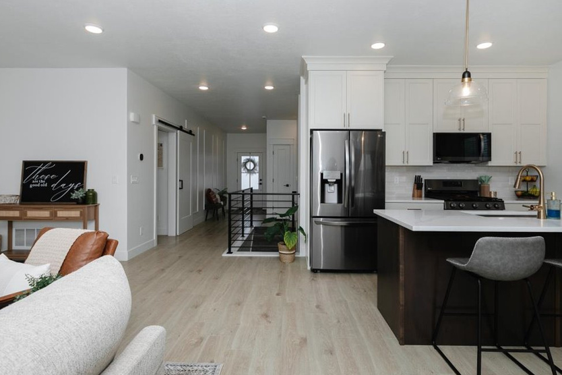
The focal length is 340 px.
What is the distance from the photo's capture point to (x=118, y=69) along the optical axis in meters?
4.66

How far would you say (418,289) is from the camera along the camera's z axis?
8.06 ft

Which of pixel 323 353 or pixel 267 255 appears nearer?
pixel 323 353

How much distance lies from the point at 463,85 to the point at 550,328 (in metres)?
1.84

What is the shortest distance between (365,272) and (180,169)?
4.29m

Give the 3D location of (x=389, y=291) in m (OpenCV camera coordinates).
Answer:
(0.85, 0.82, 2.74)

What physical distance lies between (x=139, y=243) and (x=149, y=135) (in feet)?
5.57

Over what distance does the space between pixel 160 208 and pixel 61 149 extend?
2.33 meters

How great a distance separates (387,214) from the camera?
2779 millimetres

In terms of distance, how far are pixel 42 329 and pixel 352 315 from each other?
2.67 metres

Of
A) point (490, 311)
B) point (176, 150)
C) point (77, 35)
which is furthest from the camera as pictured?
point (176, 150)

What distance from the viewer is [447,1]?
2.98 m

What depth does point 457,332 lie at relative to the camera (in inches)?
96.6

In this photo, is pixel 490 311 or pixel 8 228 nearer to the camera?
pixel 490 311

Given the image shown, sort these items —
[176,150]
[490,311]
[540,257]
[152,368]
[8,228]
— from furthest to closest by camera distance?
[176,150], [8,228], [490,311], [540,257], [152,368]

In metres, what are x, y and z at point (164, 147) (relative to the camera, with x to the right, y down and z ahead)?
(-2.28, -0.78, 6.65)

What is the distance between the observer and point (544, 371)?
6.97 ft

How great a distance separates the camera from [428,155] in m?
4.85

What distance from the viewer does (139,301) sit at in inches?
125

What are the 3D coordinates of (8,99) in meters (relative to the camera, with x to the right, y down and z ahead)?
(-3.76, -1.21, 4.67)

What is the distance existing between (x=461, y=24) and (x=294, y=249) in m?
3.28

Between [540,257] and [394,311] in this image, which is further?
[394,311]

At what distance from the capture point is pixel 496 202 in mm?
4411
